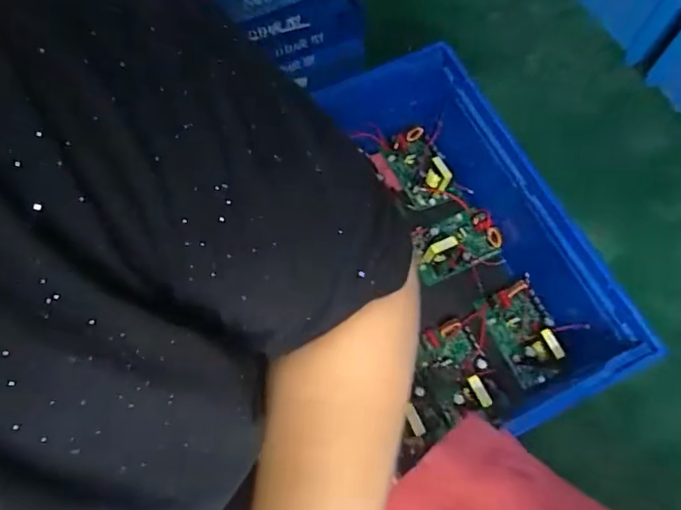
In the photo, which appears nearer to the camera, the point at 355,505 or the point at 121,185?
the point at 121,185

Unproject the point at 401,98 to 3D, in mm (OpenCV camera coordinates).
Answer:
(100, -258, 833)

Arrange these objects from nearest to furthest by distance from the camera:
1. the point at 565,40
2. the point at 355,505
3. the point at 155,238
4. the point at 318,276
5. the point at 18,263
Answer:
the point at 18,263 → the point at 155,238 → the point at 318,276 → the point at 355,505 → the point at 565,40

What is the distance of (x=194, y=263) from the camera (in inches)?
6.93

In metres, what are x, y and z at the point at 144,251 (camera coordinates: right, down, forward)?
(-0.061, -0.001, 0.158)

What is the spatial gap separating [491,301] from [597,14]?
0.912 m

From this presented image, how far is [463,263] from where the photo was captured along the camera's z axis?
80.4 centimetres

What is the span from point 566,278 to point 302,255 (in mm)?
673

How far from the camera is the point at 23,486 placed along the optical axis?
0.156 metres

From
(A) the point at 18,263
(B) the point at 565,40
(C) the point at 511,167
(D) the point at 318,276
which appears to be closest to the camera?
(A) the point at 18,263

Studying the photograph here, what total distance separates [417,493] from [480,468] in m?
0.085

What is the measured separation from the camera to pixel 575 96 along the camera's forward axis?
1.298 meters

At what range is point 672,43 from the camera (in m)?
1.113

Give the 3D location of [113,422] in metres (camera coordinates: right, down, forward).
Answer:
(-0.078, 0.058, 0.174)

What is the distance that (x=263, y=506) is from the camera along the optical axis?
24.6 cm

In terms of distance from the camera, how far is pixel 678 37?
109.4 cm

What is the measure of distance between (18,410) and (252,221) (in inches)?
3.71

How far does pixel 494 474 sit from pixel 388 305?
28.7 centimetres

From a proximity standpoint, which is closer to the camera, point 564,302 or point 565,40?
point 564,302

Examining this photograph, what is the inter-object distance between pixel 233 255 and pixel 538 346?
645 millimetres

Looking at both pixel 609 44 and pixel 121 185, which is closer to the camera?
pixel 121 185

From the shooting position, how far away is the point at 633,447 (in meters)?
0.891

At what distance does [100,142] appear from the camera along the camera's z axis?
5.35 inches
